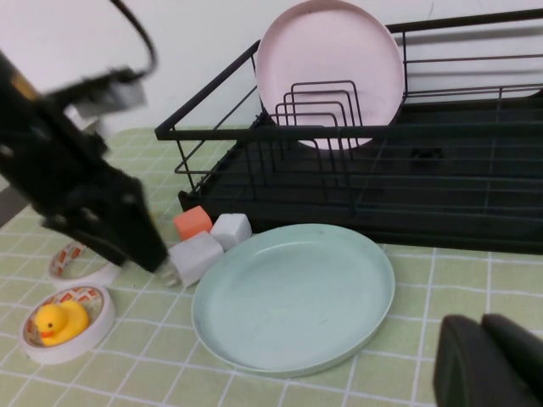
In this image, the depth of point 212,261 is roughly 52.9 centimeters.
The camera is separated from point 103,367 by 45.1 centimeters.
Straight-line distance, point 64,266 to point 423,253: 38.2 centimeters.
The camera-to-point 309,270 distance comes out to 49.4 centimeters.
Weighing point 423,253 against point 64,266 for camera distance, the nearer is point 423,253.
